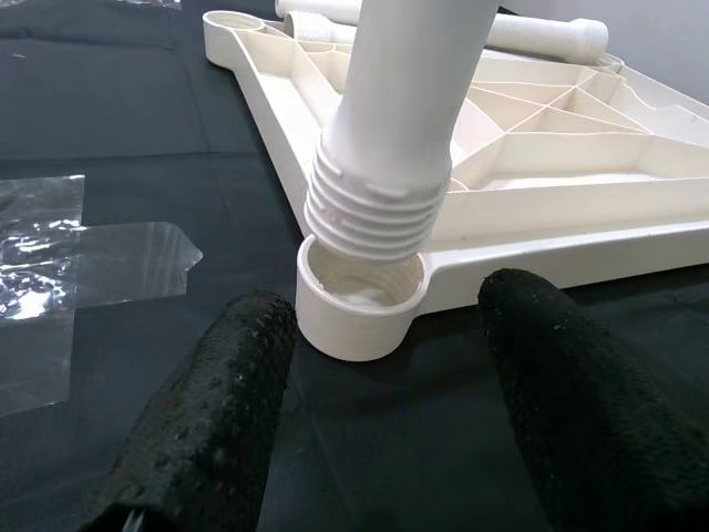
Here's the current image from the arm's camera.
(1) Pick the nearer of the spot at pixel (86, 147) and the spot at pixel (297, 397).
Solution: The spot at pixel (297, 397)
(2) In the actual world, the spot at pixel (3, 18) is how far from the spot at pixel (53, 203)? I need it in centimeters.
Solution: 25.1 centimetres
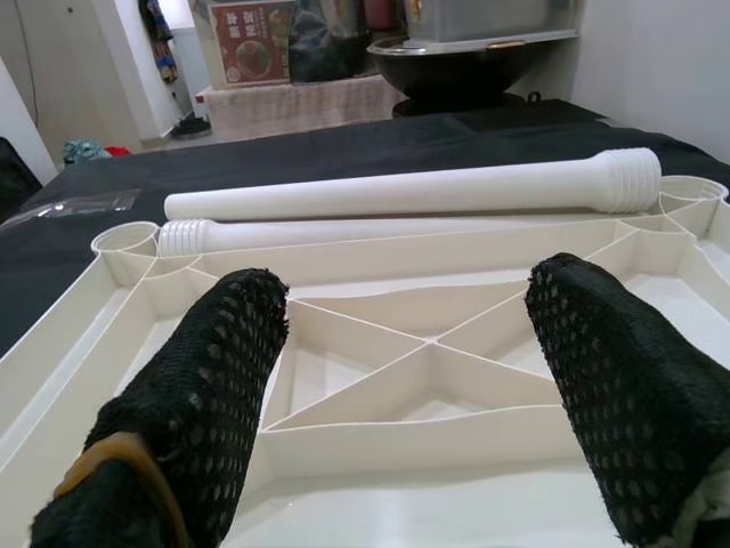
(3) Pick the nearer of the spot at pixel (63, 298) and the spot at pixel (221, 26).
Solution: The spot at pixel (63, 298)
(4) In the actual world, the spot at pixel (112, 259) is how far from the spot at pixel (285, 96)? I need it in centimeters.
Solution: 83.5 centimetres
